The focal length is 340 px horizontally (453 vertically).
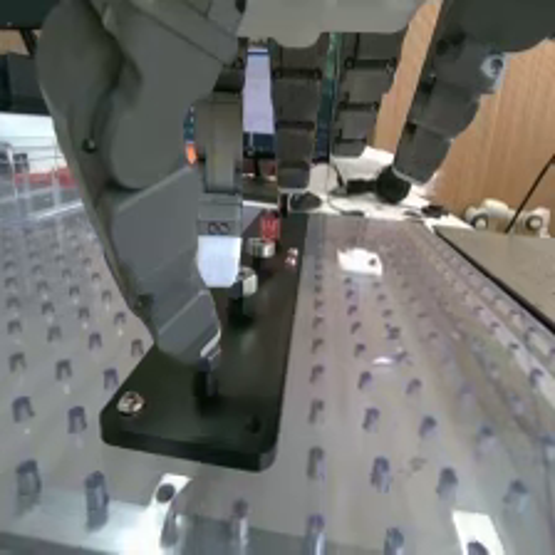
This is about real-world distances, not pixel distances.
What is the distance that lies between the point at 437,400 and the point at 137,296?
0.145m

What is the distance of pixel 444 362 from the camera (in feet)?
0.633

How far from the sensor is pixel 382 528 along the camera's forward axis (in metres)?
0.108

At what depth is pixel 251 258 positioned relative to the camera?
291 mm

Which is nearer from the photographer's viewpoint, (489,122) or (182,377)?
(182,377)

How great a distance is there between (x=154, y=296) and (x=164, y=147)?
0.031 metres

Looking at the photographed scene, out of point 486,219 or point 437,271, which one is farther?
point 486,219

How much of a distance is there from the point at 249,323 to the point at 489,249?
36.9 centimetres

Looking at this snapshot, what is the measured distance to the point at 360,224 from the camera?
48.8cm

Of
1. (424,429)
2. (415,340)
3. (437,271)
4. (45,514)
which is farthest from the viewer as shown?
(437,271)

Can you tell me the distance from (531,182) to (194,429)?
3.354 meters

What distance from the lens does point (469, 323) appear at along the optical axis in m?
0.239

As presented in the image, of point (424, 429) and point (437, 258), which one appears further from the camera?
point (437, 258)

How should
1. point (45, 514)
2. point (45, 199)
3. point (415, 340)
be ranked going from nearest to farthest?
point (45, 514)
point (415, 340)
point (45, 199)

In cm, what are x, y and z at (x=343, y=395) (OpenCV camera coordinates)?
(3.0, 4.3, 16.4)

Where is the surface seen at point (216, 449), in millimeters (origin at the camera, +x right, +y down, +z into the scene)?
(-23, 47, 122)

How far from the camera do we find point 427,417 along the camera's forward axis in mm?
152

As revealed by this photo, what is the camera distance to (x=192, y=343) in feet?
0.352

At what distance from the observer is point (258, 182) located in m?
1.194

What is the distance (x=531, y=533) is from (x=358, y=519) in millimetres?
57

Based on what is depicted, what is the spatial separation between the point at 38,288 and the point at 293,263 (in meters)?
0.190

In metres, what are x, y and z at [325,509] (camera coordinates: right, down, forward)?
(0.015, 0.059, 0.113)

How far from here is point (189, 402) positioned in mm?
140
